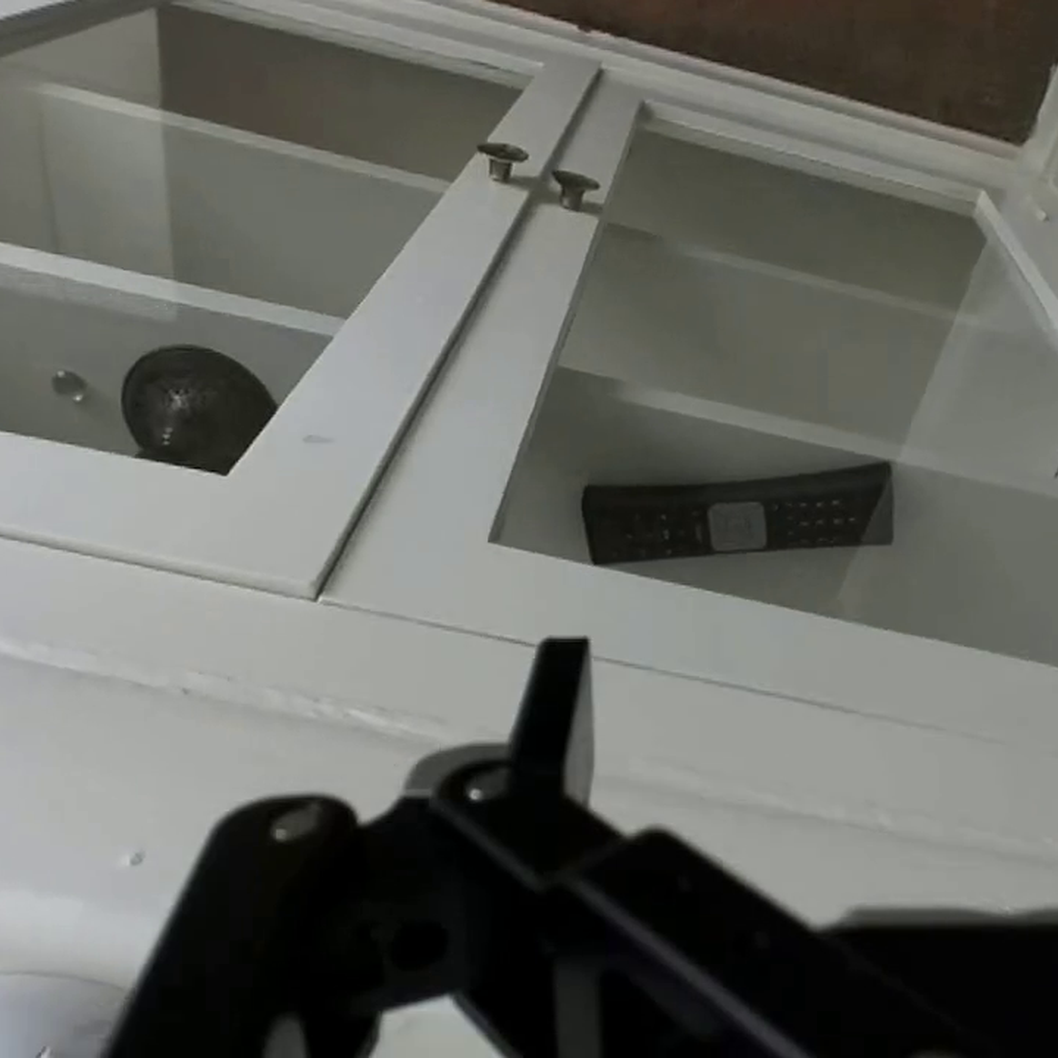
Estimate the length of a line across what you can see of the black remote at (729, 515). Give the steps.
Physical size ~ 16.2 cm
Edges: (585, 526), (891, 503)
Apparent size = sqrt((891 - 585)**2 + (526 - 503)**2) = 307 px
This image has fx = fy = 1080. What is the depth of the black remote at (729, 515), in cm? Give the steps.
Distance = focal length * physical size / apparent size = 1080 * 16.2 / 307 = 57.0 cm
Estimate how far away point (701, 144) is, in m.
0.971
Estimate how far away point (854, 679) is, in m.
0.361
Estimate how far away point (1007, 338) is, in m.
0.802
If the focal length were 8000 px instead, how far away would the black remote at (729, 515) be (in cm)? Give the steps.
Distance = focal length * physical size / apparent size = 8000 * 16.2 / 307 = 422.1 cm
